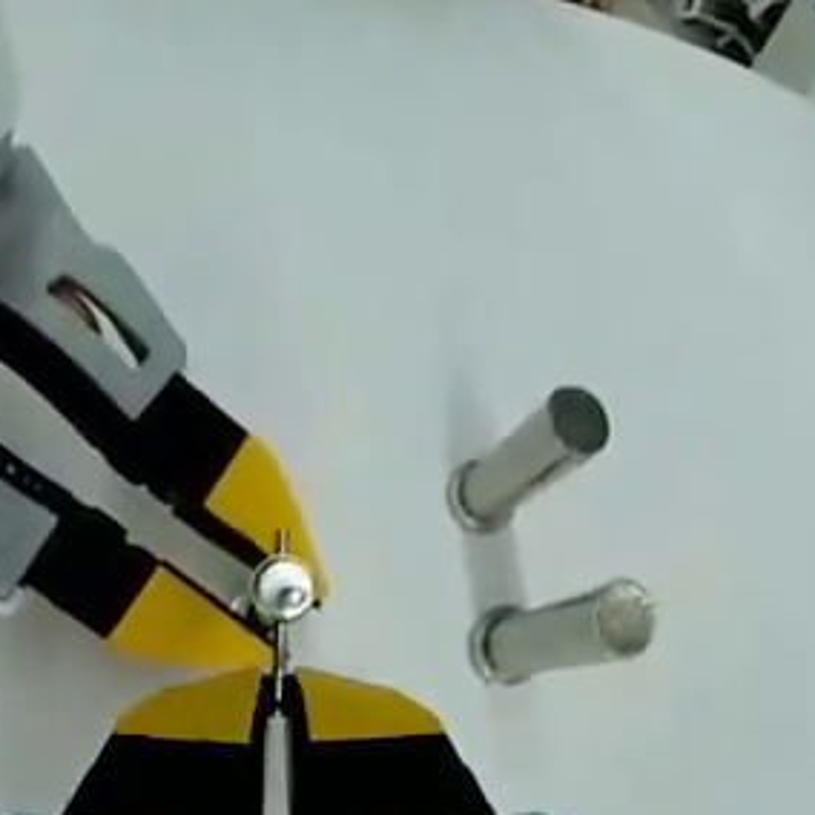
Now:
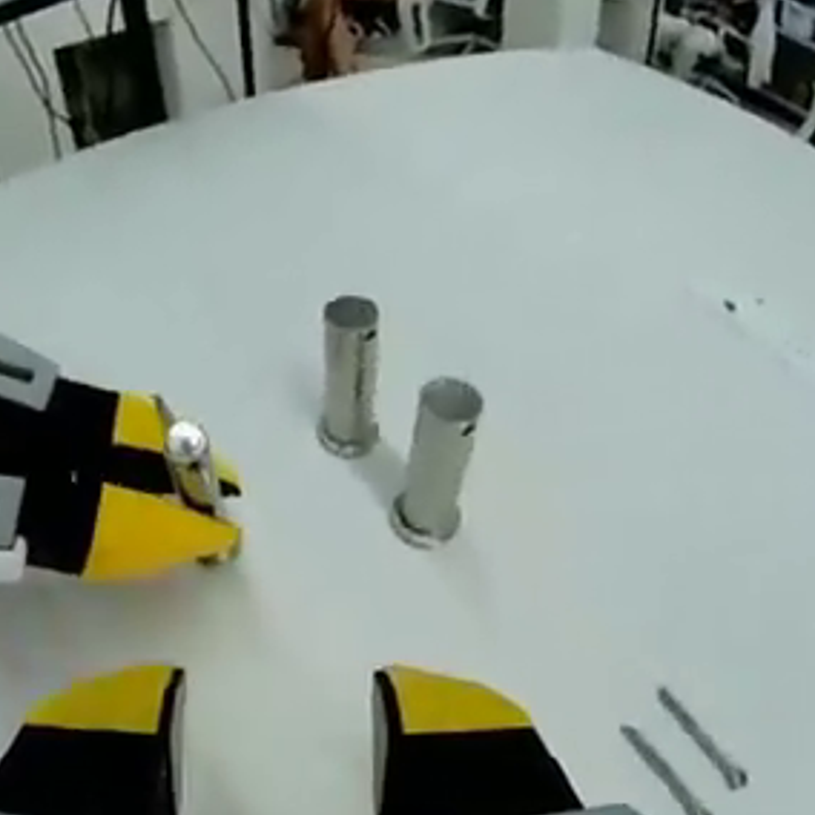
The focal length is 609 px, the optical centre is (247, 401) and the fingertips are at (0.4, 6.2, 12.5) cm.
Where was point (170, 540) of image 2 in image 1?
[212, 652]
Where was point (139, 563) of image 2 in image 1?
[165, 656]
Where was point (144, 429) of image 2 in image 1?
[253, 504]
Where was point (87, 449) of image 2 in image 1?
[164, 499]
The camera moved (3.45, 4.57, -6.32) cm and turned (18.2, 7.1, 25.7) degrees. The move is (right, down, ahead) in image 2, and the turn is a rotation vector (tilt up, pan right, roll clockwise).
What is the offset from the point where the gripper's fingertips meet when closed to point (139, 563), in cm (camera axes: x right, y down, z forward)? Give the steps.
Same point in image 1: (165, 656)
Lens distortion: large, but it mostly cancels out here
Without the rotation = (165, 656) rotated by (-18.2, -7.1, -25.7) degrees = (260, 962)
Disparity in y = 962 − 563 = 399 px
Pixels from centre = 962 − 401 = 561 px
Depth = (focal length × move down − pixels from centre × move ahead) ÷ disparity = (609 × 4.57 − 561 × (-6.32)) ÷ 399 = (2783.13 − (-3545.52)) ÷ 399 = 6328.65 ÷ 399 = 15.9 cm
Right of the camera ≈ -2.9 cm
Down from the camera ≈ 4.4 cm
From the fingertips = (right, down, depth) − fingertips = (-2.9, 4.4, 15.9) − (0.4, 6.2, 12.5) = (-3.3, -1.8, 3.4) cm
Between the fingers? no
